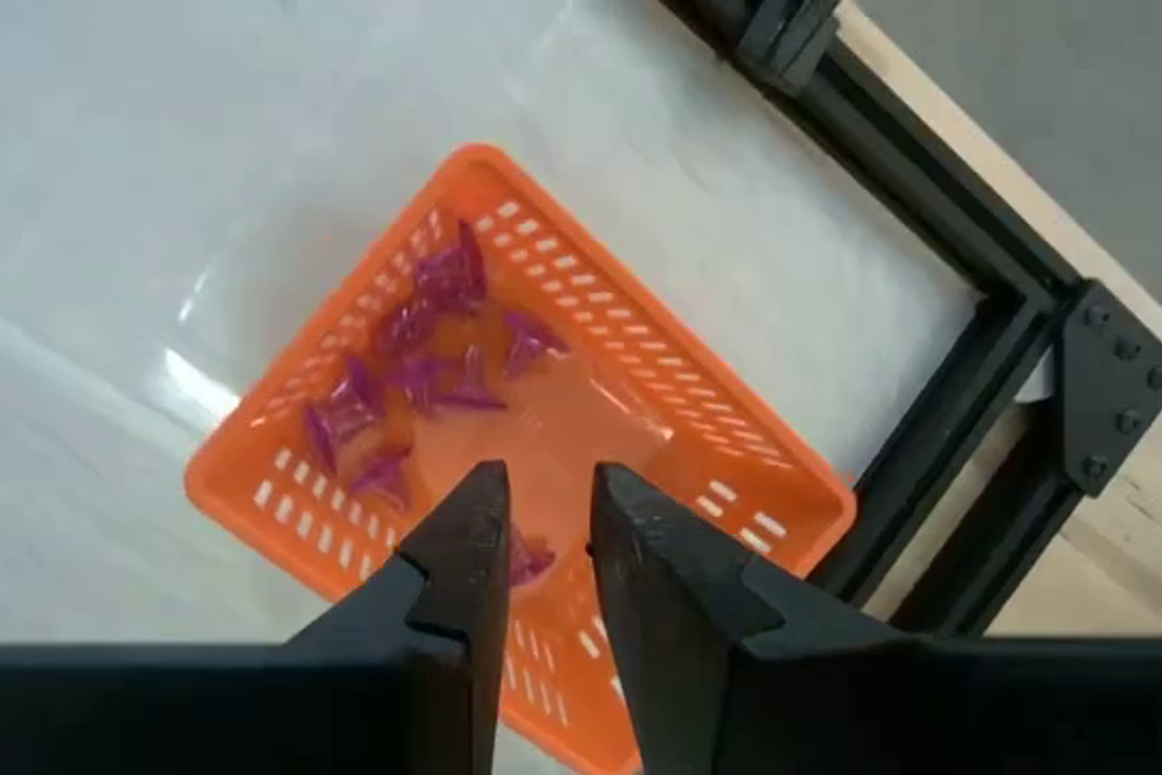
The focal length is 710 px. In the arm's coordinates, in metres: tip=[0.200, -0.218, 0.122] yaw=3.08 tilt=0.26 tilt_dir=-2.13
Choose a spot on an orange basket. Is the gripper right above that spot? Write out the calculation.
Orange basket: at (504, 433)
Where the gripper would land: (481, 393)
Offset right in the picture ~ 0.008 m
Offset up in the picture ~ -0.014 m
Picture right, in the arm's axes = (cos(yaw), sin(yaw)) = (cos(3.08), sin(3.08)) = (-0.998, 0.062)
Picture up, in the arm's axes = (-sin(yaw), cos(yaw)) = (-0.062, -0.998)
Move = offset right * picture right + offset up * picture up = 0.008 * (-0.998, 0.062) + (-0.014) * (-0.062, -0.998) = (-0.007, 0.014) m
Goal = tip + move = (0.200, -0.218) + (-0.007, 0.014) = (0.193, -0.204) m
Length of the move = sqrt((-0.007)**2 + 0.014**2) = 0.016 m
Lined up (within 0.02 m)? 0.016 < 0.02, so yes
